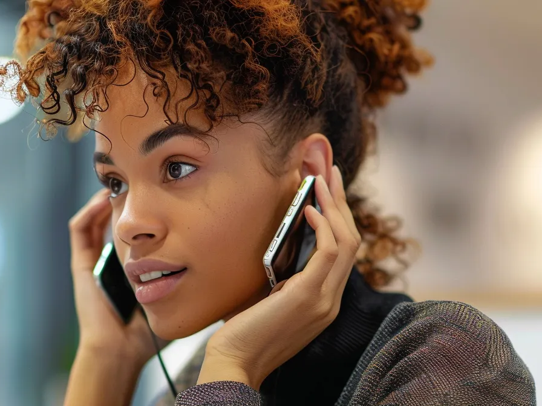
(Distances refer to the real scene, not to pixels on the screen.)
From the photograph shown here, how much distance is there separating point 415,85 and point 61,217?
5.35 feet

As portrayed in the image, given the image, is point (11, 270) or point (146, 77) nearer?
point (146, 77)

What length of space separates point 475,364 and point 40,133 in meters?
0.62

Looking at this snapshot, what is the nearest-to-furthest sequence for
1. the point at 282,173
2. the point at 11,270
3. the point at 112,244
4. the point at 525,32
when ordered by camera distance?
the point at 282,173 < the point at 112,244 < the point at 525,32 < the point at 11,270

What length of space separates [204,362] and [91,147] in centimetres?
271

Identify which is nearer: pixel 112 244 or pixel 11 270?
pixel 112 244

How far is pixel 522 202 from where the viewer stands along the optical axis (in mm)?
3018

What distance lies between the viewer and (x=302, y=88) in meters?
1.07

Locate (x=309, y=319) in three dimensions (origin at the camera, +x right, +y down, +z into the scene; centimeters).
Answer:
(4, 13, 99)

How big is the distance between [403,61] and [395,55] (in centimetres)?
4

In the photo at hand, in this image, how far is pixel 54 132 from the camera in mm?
1097

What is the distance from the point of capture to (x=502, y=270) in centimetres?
299

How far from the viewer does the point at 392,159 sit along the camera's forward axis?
10.2 ft

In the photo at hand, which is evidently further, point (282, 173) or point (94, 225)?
point (94, 225)

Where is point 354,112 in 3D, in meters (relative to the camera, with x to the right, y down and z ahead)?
(0.12, -0.13, 1.21)

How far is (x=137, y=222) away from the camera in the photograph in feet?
3.31

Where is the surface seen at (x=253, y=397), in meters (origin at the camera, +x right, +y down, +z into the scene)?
(-0.02, 0.21, 0.93)

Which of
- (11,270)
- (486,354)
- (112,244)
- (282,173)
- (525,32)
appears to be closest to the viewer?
(486,354)

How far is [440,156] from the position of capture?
10.00ft

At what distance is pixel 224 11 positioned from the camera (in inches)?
40.6

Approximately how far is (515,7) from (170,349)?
1.74 m

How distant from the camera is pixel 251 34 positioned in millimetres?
1023

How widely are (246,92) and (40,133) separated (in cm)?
30
